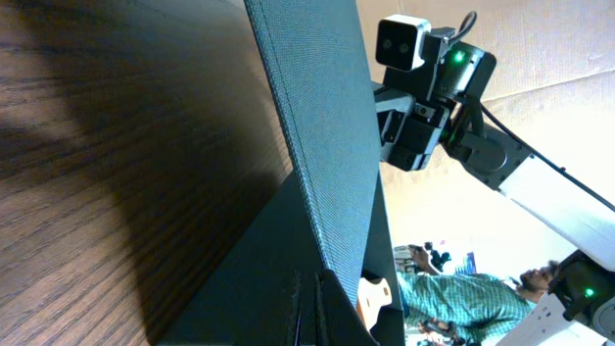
[request] Between the spot at [328, 134] and the spot at [496, 42], how much farther out is the latter? (in inches) Answer in a sentence.
[reply] Measured from the camera, the spot at [496, 42] sits behind the spot at [328, 134] by 26.4 inches.
[request] Between the spot at [116, 205] and the spot at [584, 132], how much farther out is the latter? (in inches) Answer in a sentence.
[reply] Measured from the camera, the spot at [584, 132] sits behind the spot at [116, 205] by 27.2 inches.
[request] Between the spot at [263, 41] and the spot at [45, 47], how much farther out is the latter? (in inches) Answer in a sentence.
[reply] Measured from the camera, the spot at [45, 47] sits behind the spot at [263, 41] by 1.4 inches.
[request] Say the depth of the spot at [407, 175]. (in inches) Answer in a sentence.
[reply] Along the camera's viewing axis, the spot at [407, 175] is 38.9 inches out.
[request] Estimate the true distance between the spot at [407, 175] and the spot at [45, 47]. (in inches) Answer in a sentence.
[reply] The estimated distance from the spot at [45, 47] to the spot at [407, 175] is 38.0 inches.
[request] In the actual world, the spot at [263, 41] is how far from the spot at [496, 42]? (in inches) Answer in a sentence.
[reply] The actual distance between the spot at [263, 41] and the spot at [496, 42] is close to 35.9 inches.
